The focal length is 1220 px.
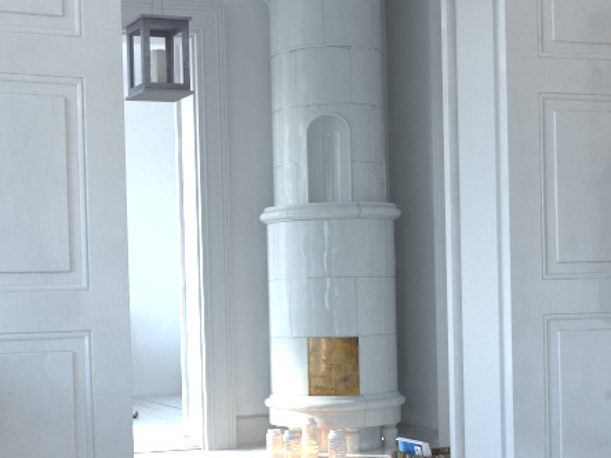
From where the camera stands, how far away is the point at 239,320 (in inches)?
274

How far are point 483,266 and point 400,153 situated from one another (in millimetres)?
3144

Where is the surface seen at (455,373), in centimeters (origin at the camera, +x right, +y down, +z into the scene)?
(52, 51, 433)

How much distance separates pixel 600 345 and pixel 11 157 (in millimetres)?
2041

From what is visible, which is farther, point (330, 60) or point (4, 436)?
point (330, 60)

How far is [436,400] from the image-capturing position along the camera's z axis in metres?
6.88

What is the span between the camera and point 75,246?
344 centimetres

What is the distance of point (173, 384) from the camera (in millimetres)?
10902

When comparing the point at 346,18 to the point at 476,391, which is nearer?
the point at 476,391

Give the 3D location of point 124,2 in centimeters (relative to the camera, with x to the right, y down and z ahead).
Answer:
(-99, -124, 674)

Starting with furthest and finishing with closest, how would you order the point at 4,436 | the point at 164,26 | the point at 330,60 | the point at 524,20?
1. the point at 330,60
2. the point at 164,26
3. the point at 524,20
4. the point at 4,436

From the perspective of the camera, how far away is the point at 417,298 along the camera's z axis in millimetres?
7089

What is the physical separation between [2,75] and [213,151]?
11.7 feet

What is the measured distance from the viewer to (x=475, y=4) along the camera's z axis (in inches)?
167

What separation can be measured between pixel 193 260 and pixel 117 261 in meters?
3.43

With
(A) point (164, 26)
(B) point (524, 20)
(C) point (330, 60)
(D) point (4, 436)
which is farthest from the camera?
(C) point (330, 60)

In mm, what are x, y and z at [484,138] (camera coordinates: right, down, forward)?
(590, -295, 4186)

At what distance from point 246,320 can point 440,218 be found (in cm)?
123

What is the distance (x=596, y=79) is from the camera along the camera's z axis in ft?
13.8

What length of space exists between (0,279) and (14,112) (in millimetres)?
463

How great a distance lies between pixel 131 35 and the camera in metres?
5.21

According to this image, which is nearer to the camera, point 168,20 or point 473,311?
point 473,311

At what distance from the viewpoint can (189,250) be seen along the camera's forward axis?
6.99 meters
